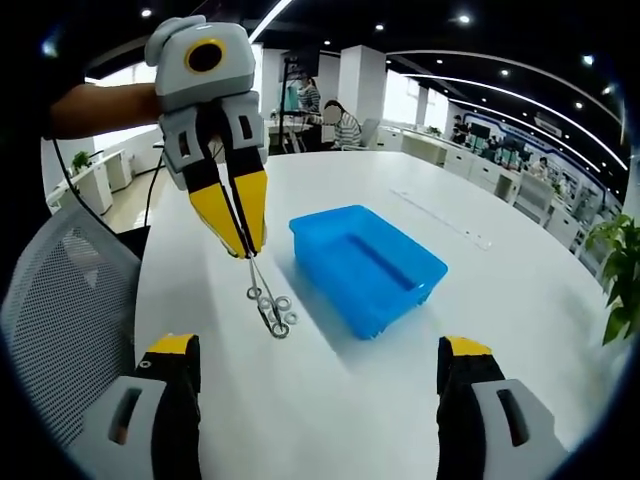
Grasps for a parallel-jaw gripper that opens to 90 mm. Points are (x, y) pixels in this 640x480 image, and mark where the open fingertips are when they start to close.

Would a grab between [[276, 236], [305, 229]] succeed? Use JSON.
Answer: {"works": false, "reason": "finger_hits_object"}

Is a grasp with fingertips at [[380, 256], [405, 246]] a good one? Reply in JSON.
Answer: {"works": true}

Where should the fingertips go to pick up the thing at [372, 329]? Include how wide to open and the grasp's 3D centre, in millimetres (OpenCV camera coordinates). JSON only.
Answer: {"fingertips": [[298, 281], [339, 267]], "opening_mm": 52, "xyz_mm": [-2, 33, 232]}

